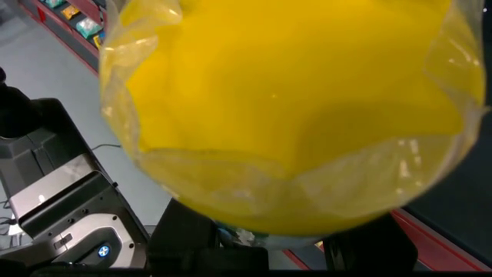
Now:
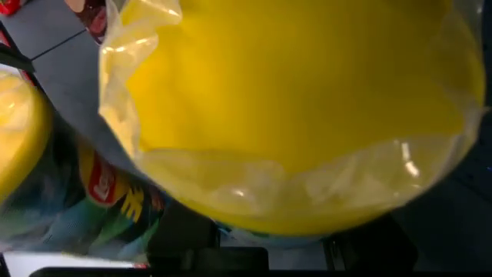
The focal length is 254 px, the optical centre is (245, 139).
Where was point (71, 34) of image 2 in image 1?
out of view
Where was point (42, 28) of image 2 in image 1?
out of view
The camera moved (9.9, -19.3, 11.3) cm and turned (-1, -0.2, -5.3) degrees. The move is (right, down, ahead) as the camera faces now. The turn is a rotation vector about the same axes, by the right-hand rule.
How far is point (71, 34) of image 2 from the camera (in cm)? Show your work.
In image 1: out of view, so can't triangulate
Estimated depth: about 46.1 cm
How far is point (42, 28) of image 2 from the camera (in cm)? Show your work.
In image 1: out of view, so can't triangulate
Estimated depth: about 48.4 cm
